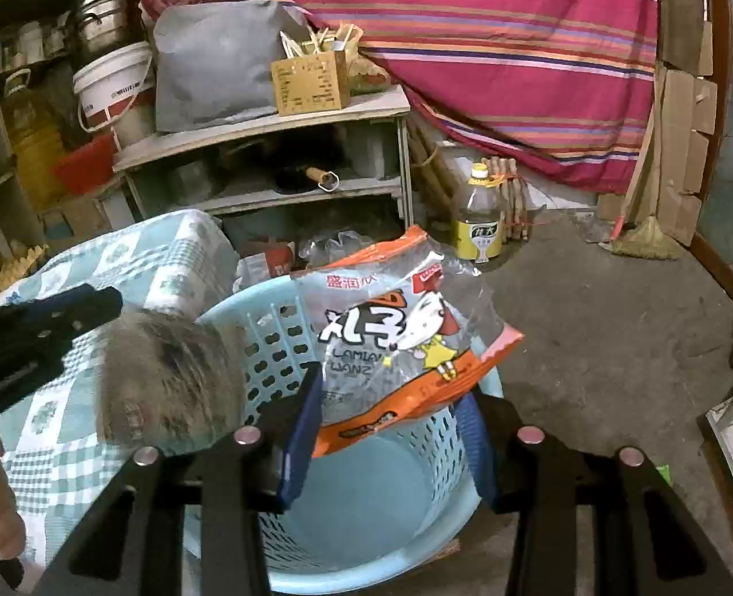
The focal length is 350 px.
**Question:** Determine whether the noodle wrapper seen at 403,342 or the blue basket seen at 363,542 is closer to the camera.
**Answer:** The noodle wrapper

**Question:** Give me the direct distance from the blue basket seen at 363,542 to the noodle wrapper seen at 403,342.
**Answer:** 0.308 meters

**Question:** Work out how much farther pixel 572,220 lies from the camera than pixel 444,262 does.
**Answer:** 1.094 meters

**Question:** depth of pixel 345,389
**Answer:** 0.115 meters

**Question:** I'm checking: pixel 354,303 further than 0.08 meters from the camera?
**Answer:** Yes

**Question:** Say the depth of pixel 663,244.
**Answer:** 0.978 meters

